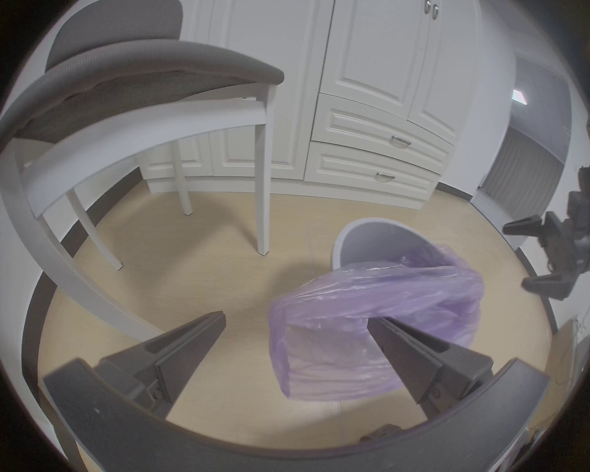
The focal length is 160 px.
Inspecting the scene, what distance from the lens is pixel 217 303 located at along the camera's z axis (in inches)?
13.58

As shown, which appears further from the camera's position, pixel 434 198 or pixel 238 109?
pixel 434 198

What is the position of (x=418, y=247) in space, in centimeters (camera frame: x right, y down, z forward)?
(22.9, 2.0, 24.7)

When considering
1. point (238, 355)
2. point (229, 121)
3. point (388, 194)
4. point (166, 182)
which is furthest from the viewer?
point (388, 194)

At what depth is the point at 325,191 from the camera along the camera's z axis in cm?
74.9

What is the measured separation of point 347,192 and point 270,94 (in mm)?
631

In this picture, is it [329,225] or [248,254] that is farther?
[329,225]

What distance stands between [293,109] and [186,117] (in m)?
0.507

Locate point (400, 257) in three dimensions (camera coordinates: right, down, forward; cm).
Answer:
(20.8, 4.0, 27.5)

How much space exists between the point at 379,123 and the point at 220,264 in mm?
776

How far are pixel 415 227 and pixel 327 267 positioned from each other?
601 millimetres

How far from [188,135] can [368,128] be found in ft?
2.151

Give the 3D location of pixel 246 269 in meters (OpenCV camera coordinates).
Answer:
(-0.132, 0.090, 0.429)

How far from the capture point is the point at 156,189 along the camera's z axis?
639 mm

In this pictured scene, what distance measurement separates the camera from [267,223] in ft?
1.339

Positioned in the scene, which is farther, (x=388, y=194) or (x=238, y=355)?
(x=388, y=194)

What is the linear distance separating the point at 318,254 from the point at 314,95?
0.558m

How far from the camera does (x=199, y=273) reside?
1.300ft

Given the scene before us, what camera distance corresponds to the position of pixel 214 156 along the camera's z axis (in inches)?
22.62

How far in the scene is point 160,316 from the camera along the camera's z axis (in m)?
0.288

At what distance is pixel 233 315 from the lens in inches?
13.08

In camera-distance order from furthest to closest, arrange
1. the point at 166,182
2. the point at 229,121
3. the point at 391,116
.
1. the point at 166,182
2. the point at 391,116
3. the point at 229,121

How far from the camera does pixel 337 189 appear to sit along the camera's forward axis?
0.743 metres
